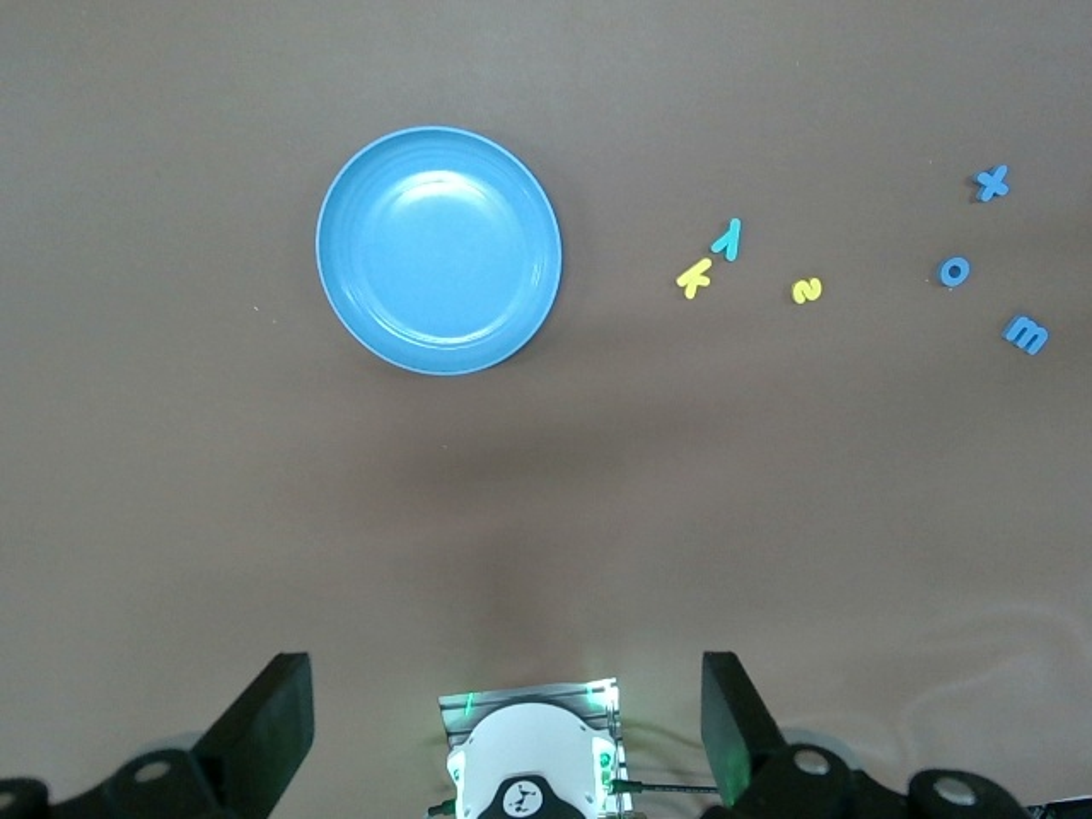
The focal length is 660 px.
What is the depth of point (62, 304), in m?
0.558
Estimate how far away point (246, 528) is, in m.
0.633
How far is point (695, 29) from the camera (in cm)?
50.8
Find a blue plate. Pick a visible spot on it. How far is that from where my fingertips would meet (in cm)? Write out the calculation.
Where the fingertips would meet: at (509, 667), depth ≈ 16.4 cm
Blue plate: at (437, 239), depth ≈ 54.9 cm
Forward = object depth - fingertip depth = 54.9 - 16.4 = 38.5 cm
Right of the fingertips ≈ -8.4 cm
Down from the fingertips ≈ -21.0 cm
Straight-line distance = sqrt(forward^2 + right^2 + down^2) = sqrt(38.5^2 + (-8.4)^2 + (-21.0)^2) = 44.7 cm
